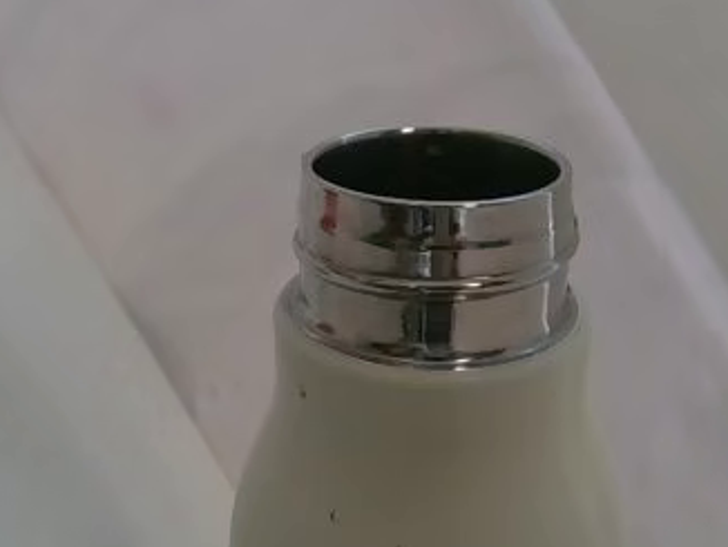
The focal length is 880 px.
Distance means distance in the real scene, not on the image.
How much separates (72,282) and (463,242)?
425 millimetres

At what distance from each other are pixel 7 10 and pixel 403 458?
1.631 feet

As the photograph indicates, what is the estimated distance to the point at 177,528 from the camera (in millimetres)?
448

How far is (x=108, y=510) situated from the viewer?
40.7cm

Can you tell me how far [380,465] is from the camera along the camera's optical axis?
0.124 m

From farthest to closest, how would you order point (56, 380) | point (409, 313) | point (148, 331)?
point (148, 331) > point (56, 380) > point (409, 313)

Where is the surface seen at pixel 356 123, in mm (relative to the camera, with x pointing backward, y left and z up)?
(-485, 4, 81)

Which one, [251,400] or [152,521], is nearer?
[152,521]

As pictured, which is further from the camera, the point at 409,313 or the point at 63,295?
the point at 63,295

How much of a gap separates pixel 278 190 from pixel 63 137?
13.9 cm

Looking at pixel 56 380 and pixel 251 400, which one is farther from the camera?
pixel 251 400

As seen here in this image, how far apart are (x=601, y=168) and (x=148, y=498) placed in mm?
288

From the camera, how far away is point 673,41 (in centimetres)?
50.6

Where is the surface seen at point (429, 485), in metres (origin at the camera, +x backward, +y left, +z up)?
(-0.123, -0.009, -0.030)

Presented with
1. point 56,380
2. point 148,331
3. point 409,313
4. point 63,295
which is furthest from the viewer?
point 148,331

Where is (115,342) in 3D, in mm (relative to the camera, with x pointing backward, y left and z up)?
(-503, 142, -40)

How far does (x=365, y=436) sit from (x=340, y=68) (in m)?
0.384

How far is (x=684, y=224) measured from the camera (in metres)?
0.464

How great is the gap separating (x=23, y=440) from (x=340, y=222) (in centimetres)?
31.2

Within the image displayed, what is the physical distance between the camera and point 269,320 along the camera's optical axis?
510 millimetres

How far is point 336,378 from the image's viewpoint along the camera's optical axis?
12.3 centimetres

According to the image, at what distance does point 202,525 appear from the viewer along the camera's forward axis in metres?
0.468

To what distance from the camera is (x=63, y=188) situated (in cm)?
53.4
